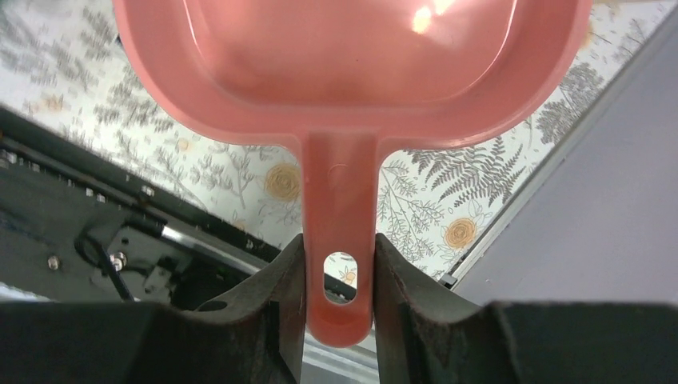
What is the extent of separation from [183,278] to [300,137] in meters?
0.276

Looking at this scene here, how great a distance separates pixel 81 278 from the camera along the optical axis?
31.9 cm

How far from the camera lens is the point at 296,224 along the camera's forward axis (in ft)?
1.168

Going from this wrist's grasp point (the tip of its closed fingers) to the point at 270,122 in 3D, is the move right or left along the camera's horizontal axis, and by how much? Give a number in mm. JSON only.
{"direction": "left", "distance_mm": 23}

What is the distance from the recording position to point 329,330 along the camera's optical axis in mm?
131

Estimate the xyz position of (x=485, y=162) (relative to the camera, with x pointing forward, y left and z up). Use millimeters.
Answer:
(381, -158, 37)

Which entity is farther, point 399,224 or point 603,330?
point 399,224

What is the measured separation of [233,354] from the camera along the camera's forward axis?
50 mm

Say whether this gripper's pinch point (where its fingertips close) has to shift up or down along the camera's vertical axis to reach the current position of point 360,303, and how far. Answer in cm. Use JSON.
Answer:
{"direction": "down", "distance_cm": 2.2}

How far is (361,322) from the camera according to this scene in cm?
13.1

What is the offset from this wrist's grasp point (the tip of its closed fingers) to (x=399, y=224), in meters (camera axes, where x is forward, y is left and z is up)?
(0.236, -0.064, -0.013)

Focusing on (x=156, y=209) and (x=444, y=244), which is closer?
(x=156, y=209)

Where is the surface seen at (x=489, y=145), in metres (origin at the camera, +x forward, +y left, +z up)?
(0.373, -0.159, 0.055)

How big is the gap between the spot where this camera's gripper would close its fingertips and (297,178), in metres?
0.196

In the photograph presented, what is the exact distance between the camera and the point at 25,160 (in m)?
0.279

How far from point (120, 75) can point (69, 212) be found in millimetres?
129

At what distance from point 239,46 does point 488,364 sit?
4.98 inches

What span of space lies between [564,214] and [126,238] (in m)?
0.480

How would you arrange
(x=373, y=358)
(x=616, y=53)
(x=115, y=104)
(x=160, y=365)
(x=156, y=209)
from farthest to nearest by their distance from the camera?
1. (x=373, y=358)
2. (x=616, y=53)
3. (x=156, y=209)
4. (x=115, y=104)
5. (x=160, y=365)

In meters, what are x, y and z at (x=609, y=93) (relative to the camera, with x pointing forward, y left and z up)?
(0.386, -0.302, 0.116)

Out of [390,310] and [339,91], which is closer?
[390,310]

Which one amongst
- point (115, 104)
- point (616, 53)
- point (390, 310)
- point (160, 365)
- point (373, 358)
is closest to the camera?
point (160, 365)

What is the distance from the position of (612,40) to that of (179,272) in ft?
1.646

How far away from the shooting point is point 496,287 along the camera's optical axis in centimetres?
45.0

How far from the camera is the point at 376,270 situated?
11.3 cm

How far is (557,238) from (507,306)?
1.479 ft

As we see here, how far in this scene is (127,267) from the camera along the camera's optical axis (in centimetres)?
32.4
